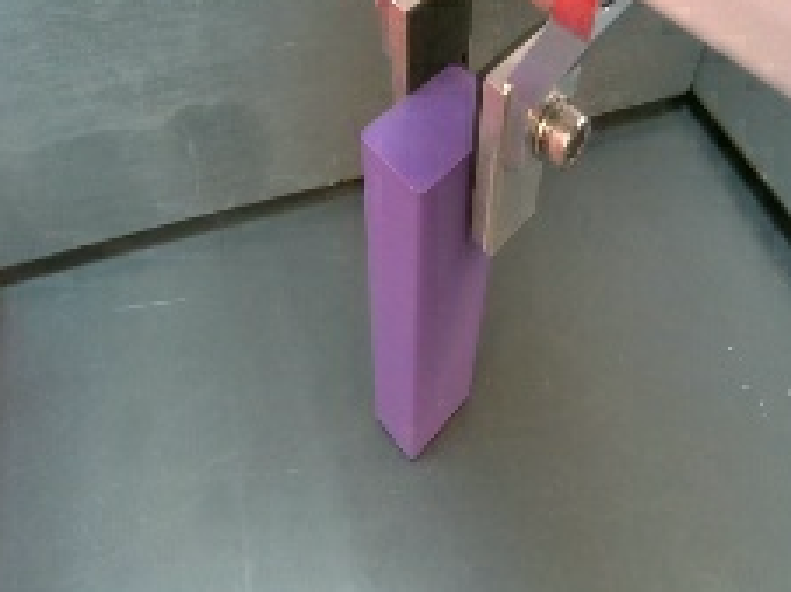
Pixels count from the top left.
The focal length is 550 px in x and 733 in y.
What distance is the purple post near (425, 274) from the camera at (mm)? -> About 144 mm
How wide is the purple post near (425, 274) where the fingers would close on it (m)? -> About 0.036 m
